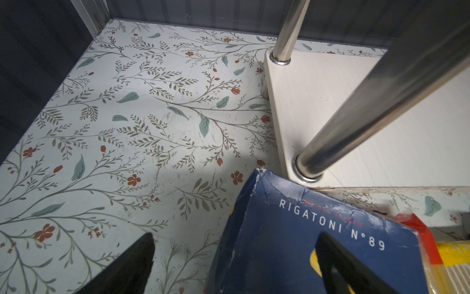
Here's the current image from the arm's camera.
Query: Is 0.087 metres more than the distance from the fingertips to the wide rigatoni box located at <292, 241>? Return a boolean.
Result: True
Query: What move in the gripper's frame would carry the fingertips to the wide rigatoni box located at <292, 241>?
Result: 0.046 metres right, 0.031 metres down, 0.022 metres forward
